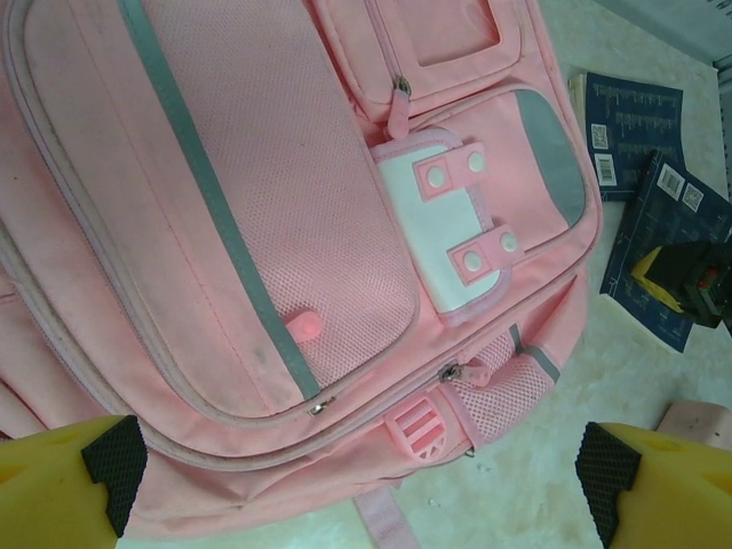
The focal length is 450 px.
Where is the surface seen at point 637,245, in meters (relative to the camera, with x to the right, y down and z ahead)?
(0.290, -0.034, 0.464)

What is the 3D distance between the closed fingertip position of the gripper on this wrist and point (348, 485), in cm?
18.5

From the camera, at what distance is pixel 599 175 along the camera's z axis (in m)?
0.459

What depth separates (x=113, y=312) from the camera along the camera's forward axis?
18.7cm

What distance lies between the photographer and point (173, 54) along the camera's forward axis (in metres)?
0.196

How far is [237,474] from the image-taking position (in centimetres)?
21.5

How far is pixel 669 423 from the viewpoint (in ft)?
1.494

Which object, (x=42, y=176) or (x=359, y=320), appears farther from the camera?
(x=359, y=320)

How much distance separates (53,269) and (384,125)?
185 mm

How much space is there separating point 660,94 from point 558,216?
0.346m

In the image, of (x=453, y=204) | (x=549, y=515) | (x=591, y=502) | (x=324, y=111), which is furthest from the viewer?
(x=549, y=515)

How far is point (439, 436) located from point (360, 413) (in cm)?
5.8

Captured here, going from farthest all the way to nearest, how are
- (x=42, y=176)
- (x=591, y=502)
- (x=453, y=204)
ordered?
(x=453, y=204) → (x=42, y=176) → (x=591, y=502)

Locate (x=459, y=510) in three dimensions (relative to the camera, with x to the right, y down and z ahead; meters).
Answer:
(0.076, 0.176, 0.339)

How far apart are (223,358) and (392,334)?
0.091 metres

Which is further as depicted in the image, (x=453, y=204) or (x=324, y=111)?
(x=453, y=204)

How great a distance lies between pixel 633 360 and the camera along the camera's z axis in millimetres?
460

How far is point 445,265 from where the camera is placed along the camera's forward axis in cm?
27.2

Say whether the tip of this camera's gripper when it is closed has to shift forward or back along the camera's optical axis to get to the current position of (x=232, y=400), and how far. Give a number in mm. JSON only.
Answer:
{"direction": "forward", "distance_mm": 104}

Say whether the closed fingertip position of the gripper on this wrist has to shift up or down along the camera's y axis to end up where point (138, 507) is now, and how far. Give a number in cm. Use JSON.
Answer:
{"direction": "down", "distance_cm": 6.4}

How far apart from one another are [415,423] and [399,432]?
1.2 centimetres

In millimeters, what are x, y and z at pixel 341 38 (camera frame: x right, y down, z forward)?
(-9, -131, 243)

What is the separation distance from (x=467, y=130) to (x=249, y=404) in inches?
8.35

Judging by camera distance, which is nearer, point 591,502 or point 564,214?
point 591,502

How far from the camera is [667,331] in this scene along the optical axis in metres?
0.474

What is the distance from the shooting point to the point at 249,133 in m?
0.211

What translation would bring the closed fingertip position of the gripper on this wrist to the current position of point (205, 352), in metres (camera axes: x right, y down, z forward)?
(-0.067, -0.002, 0.100)
